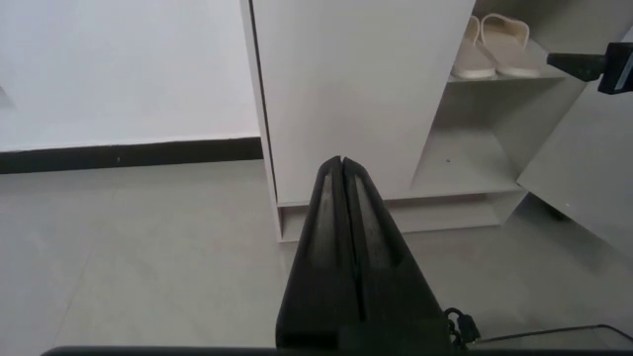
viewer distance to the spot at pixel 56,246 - 24.9 in
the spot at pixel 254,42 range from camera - 13.1 in
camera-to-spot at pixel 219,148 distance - 29.2 in
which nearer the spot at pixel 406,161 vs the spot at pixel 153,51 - the spot at pixel 406,161
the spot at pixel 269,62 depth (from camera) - 13.9 in
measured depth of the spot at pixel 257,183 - 28.8 in
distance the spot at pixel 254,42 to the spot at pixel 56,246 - 23.9 in
